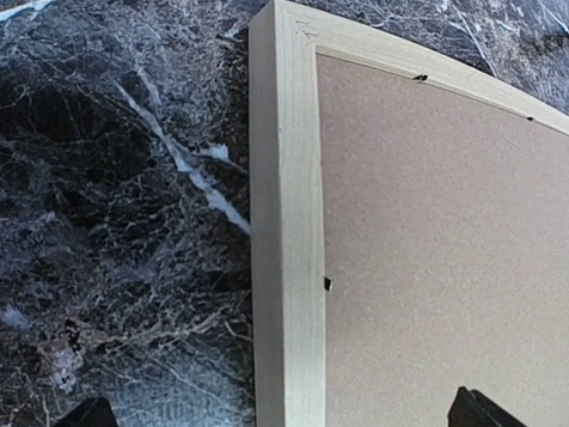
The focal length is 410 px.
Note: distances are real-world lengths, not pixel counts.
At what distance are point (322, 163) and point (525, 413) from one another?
24.4 centimetres

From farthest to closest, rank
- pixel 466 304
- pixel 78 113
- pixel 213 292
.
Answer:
pixel 466 304
pixel 213 292
pixel 78 113

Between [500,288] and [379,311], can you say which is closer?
[379,311]

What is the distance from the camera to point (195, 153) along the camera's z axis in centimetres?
15.3

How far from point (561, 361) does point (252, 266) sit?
28.8 centimetres

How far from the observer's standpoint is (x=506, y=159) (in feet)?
0.773

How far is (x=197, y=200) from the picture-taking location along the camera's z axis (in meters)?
0.152

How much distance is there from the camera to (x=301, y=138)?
148 mm

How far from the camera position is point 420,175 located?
0.631ft

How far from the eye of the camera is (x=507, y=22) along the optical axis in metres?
0.303

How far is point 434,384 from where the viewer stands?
19.0cm

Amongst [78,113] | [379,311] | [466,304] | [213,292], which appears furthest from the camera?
[466,304]

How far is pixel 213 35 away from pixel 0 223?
0.112 metres

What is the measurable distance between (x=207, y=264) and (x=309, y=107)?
7.1 cm

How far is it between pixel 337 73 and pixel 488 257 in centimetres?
13.8

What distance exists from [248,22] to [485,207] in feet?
0.543

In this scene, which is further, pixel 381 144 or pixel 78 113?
pixel 381 144

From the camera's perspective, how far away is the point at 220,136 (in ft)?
0.520

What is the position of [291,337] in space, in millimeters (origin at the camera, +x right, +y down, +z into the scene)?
(2, 44, 140)

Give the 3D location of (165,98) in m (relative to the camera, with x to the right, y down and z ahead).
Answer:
(-0.045, -0.044, 0.148)

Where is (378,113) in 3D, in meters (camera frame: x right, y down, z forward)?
(0.043, -0.046, 0.180)

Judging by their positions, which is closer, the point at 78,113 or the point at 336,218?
the point at 78,113

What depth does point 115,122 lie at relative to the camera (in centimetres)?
13.8
